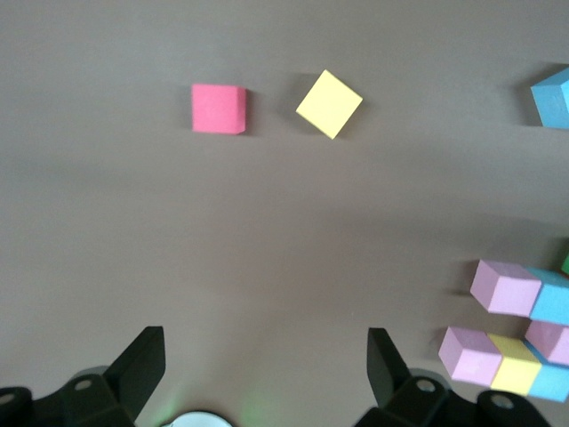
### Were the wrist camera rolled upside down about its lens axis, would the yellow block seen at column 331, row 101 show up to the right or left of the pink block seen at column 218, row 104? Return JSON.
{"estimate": "left"}

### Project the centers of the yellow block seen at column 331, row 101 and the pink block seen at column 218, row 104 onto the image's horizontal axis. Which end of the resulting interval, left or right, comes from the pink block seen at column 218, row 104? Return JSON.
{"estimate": "left"}

